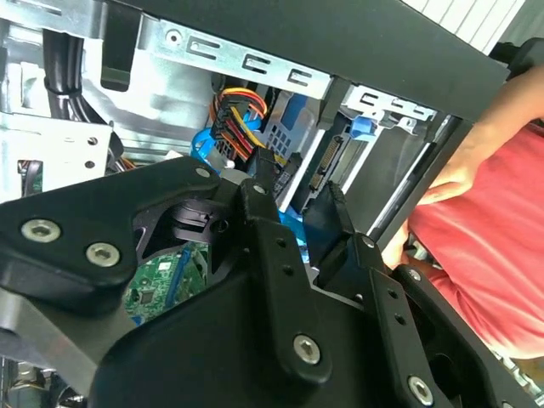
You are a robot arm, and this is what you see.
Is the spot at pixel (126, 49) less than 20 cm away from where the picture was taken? Yes
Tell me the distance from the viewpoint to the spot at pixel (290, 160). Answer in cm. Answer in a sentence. Seen from the camera, the spot at pixel (290, 160) lies at a depth of 21.9 cm.
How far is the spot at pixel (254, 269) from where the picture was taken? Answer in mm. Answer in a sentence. The camera sees the spot at pixel (254, 269) at a depth of 83 mm.
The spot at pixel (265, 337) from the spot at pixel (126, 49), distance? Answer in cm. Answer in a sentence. The spot at pixel (126, 49) lies at a distance from the spot at pixel (265, 337) of about 9.5 cm.
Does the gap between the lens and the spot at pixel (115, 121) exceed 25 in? No
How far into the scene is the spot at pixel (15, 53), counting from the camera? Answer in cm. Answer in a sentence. The distance from the camera to the spot at pixel (15, 53) is 17.8 cm.
